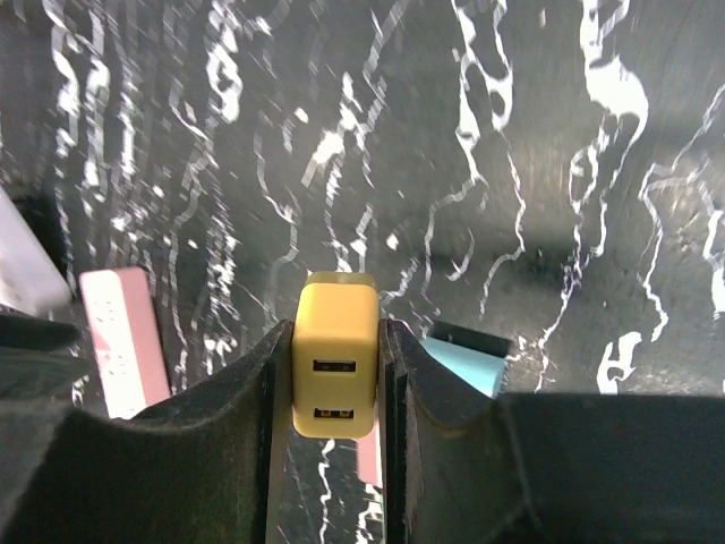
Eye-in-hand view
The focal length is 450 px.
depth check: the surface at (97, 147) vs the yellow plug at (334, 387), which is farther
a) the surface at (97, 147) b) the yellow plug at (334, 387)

a) the surface at (97, 147)

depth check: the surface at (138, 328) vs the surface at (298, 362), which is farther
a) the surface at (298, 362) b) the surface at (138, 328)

b) the surface at (138, 328)

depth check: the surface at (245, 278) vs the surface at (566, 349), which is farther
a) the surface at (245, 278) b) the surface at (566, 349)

a) the surface at (245, 278)

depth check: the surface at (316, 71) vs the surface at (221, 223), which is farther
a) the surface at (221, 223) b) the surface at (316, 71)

a) the surface at (221, 223)

